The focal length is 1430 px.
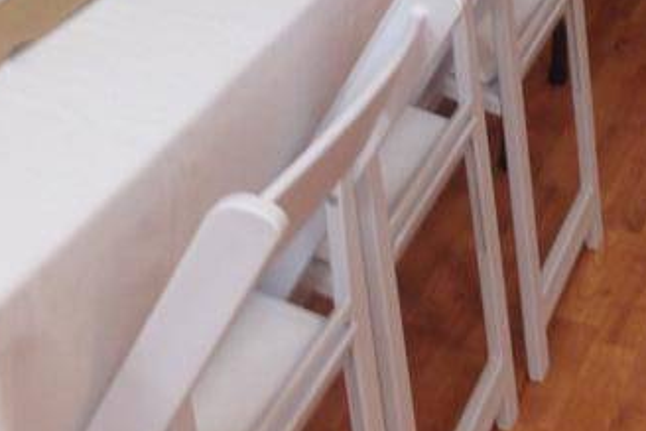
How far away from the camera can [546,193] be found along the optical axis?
7.83 feet

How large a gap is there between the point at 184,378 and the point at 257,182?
1.16ft

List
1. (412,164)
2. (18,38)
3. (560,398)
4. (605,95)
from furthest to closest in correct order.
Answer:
1. (605,95)
2. (560,398)
3. (412,164)
4. (18,38)

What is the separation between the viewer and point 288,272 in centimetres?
150

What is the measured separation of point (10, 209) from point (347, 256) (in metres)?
0.40

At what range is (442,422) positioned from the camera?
6.28ft

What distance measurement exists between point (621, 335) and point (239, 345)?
890mm

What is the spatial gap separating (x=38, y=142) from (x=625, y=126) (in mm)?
1654

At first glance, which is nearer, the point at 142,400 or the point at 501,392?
the point at 142,400

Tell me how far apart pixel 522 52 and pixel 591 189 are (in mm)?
396

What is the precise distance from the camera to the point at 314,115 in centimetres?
143

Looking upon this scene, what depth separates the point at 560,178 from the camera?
2.43 metres

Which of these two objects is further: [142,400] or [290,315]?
[290,315]

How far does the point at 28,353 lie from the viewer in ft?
3.29

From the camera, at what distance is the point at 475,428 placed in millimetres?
1784

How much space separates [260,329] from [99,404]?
289mm

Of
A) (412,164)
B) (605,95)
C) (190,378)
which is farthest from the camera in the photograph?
(605,95)

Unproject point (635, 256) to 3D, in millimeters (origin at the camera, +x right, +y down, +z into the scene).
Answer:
(495, 65, 2248)

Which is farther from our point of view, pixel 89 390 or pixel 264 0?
pixel 264 0

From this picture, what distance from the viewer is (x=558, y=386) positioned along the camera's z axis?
1.98 meters

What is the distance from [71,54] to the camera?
128cm

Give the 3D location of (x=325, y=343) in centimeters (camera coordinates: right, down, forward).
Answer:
(0, 12, 134)

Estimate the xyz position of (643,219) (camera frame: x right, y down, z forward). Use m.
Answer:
(0.53, 0.01, 2.35)
